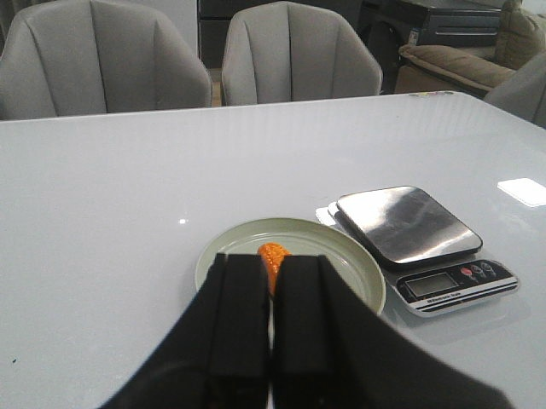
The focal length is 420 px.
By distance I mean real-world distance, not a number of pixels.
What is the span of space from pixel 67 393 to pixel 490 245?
0.503 meters

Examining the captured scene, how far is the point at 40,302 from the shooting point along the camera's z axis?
41.9 cm

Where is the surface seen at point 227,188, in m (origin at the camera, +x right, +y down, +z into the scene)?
(-0.069, 0.005, 0.625)

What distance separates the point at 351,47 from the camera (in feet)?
3.971

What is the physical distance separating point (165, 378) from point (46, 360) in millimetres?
369

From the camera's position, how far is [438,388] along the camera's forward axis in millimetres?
62

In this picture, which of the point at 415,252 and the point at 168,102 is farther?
the point at 168,102

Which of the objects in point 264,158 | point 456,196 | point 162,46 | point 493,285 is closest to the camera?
point 493,285

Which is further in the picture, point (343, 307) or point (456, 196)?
point (456, 196)

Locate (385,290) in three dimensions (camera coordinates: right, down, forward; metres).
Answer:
(0.112, 0.105, 0.422)

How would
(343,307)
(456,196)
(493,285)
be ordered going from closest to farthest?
(343,307) < (493,285) < (456,196)

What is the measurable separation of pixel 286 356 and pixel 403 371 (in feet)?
0.072

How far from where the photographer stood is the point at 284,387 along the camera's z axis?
75mm

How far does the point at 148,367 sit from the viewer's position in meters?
0.070

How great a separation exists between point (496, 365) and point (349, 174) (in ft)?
1.178

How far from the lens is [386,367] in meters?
0.066

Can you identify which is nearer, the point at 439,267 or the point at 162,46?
the point at 439,267

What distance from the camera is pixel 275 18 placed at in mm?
1204

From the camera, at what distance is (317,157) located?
0.735 metres

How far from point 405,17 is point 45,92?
5.468 feet

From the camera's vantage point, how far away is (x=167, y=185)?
2.045 ft

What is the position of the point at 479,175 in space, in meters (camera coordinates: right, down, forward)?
(0.350, -0.018, 0.716)
